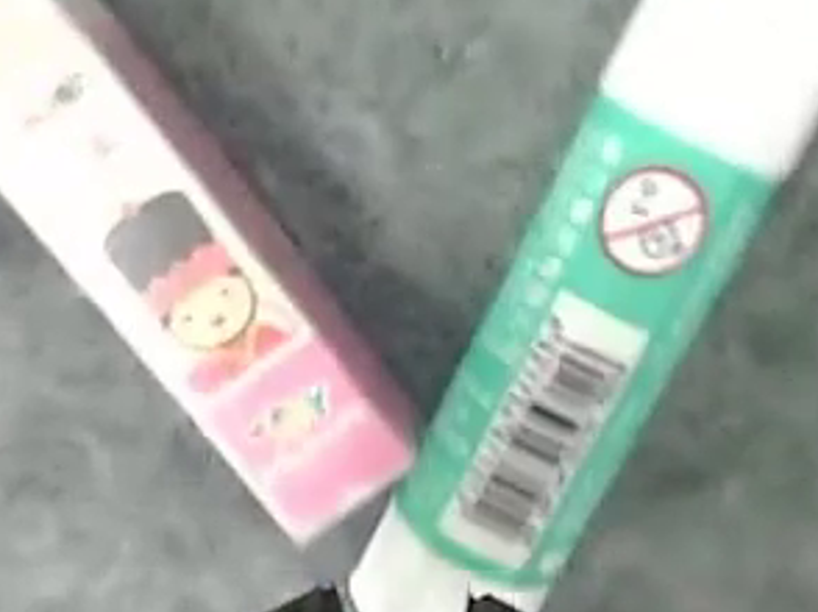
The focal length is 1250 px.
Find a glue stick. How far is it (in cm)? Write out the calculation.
Position in the image: (605, 299)
Edges: (527, 231), (698, 324)
Size in the image = √((698 - 527)² + (324 - 231)²) = 195 px
True size ≈ 1.9 cm
Distance = focal length × true size / size in the image = 1250 × 1.9 / 195 = 12.2 cm
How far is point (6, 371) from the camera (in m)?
0.14
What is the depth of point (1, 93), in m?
0.11
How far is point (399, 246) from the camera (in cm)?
13.4
